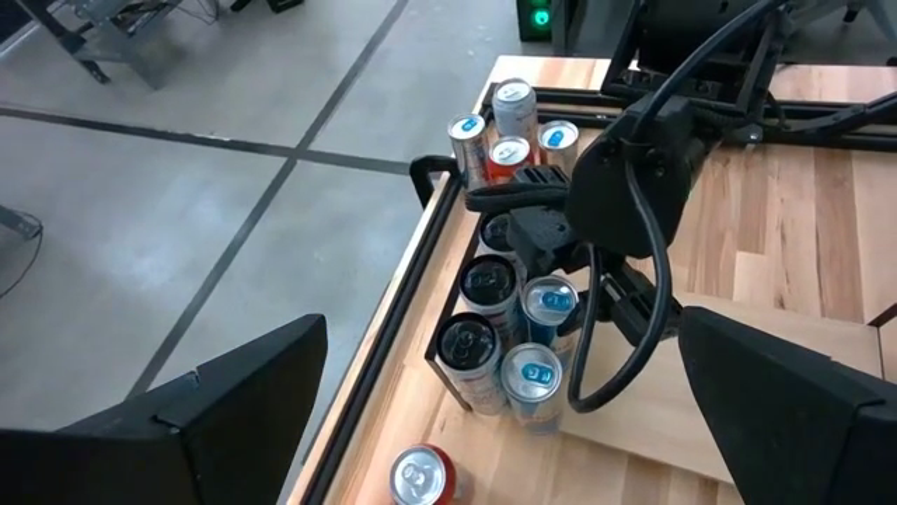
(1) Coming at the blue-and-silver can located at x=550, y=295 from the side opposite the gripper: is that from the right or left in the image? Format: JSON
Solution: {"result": "right"}
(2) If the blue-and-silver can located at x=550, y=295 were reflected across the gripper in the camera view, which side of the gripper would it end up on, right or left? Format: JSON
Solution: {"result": "left"}
